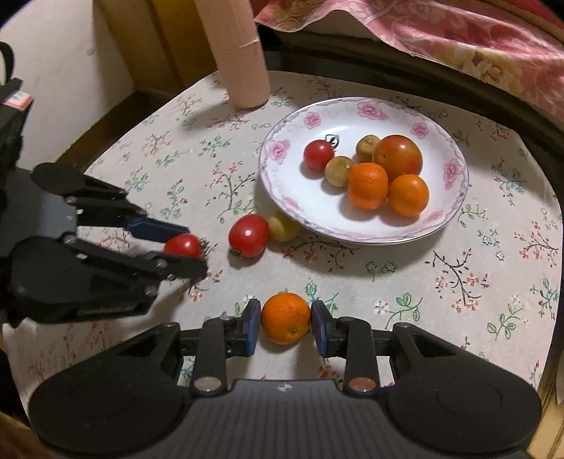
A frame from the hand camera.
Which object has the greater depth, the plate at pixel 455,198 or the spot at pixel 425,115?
The spot at pixel 425,115.
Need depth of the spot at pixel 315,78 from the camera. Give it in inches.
11.9 inches.
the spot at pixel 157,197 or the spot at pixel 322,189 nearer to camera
The spot at pixel 322,189.
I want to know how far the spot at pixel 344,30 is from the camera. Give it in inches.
9.5 inches.
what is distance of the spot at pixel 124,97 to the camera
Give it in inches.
32.9 inches.
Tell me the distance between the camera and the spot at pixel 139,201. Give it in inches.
10.5 inches.
